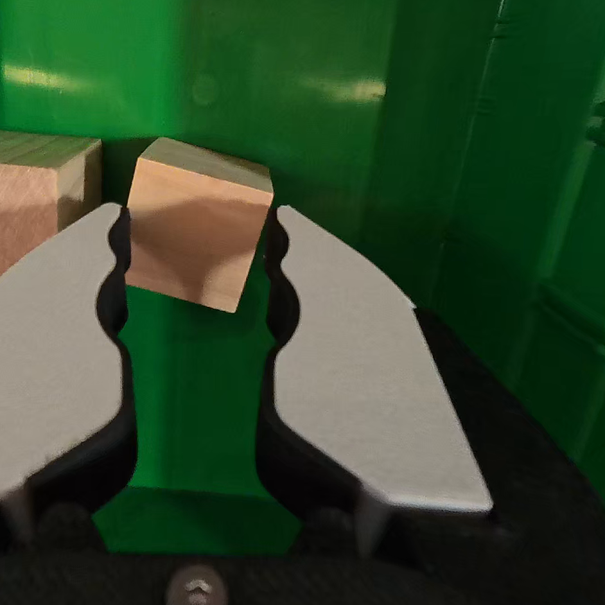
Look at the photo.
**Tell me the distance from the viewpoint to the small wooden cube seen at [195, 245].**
139 mm

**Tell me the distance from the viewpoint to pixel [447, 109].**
179 mm

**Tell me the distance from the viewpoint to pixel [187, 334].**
202 mm

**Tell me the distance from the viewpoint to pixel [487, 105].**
175 mm

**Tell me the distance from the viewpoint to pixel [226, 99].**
164 mm

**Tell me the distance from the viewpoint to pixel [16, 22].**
142 mm

